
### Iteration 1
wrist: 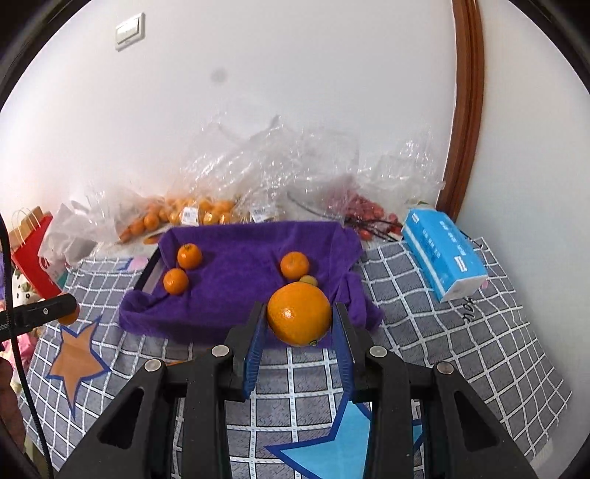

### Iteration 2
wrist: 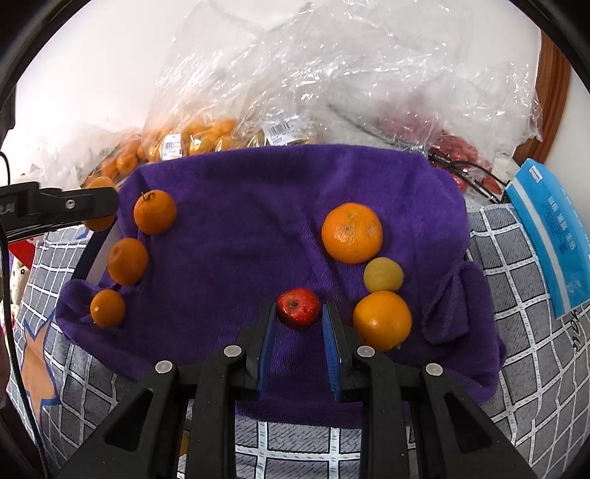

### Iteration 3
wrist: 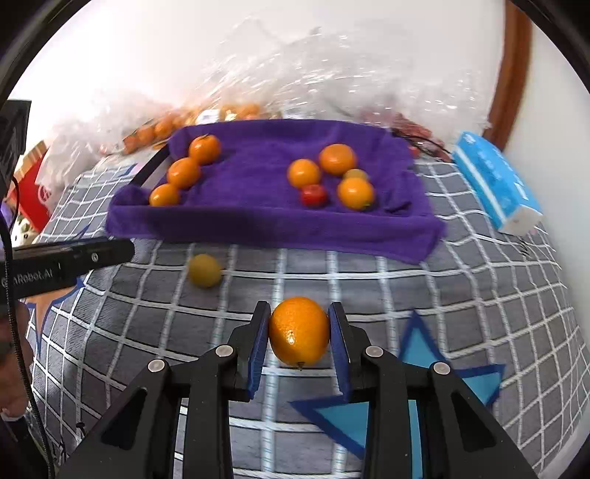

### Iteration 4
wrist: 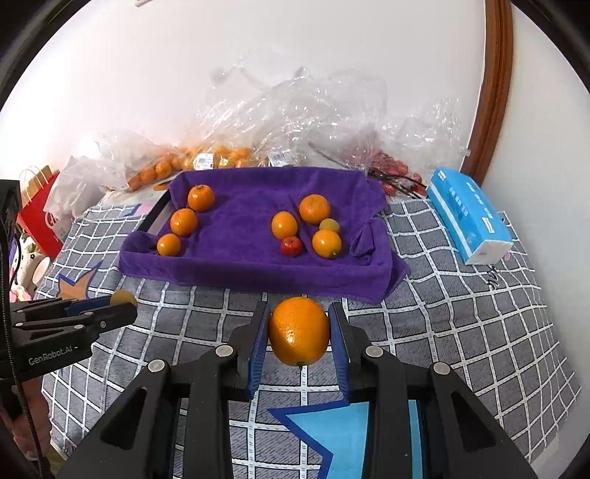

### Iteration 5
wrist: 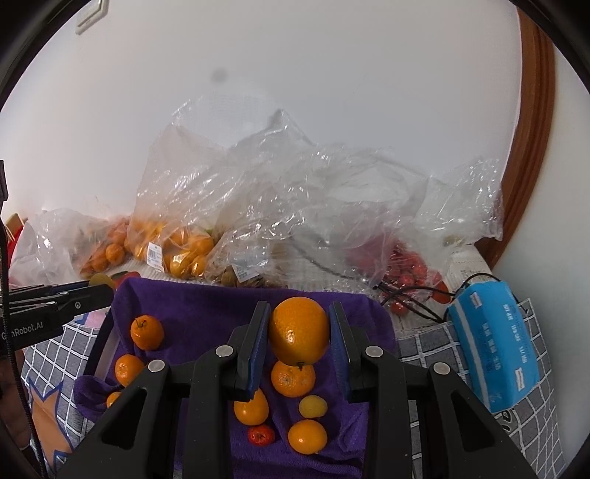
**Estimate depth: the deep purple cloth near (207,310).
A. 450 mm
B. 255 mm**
B

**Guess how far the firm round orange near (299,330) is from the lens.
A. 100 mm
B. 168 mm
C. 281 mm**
A

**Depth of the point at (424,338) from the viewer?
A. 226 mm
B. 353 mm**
A

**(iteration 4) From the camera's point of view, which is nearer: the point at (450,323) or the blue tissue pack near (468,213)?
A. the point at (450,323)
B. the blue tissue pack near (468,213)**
A

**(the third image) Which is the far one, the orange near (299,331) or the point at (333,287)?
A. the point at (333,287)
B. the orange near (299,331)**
A

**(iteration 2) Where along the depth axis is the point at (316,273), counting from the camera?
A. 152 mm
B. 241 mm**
A

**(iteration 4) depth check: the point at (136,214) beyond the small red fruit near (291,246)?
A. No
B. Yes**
B

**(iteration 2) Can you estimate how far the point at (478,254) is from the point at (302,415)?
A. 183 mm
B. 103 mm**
A

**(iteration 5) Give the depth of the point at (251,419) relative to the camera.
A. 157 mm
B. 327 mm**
A

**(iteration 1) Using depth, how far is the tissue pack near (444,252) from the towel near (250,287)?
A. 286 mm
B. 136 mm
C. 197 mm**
A

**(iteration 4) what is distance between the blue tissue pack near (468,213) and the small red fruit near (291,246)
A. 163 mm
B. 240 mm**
B

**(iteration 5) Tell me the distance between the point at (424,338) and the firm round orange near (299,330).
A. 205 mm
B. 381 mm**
A

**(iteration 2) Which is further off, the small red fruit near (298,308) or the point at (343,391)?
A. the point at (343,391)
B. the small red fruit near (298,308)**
B

